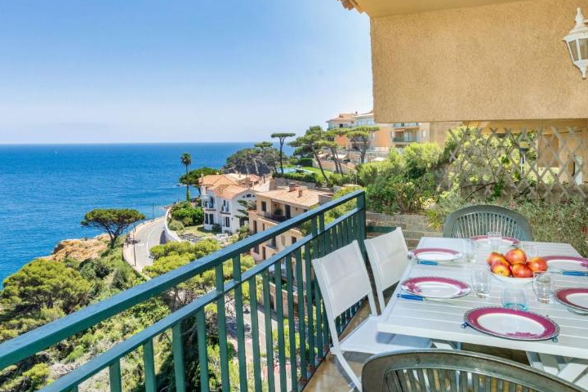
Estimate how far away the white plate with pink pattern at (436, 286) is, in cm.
197.9
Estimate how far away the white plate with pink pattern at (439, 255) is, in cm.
246.7
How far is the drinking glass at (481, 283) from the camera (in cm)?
190.6
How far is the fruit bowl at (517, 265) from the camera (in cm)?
203.9
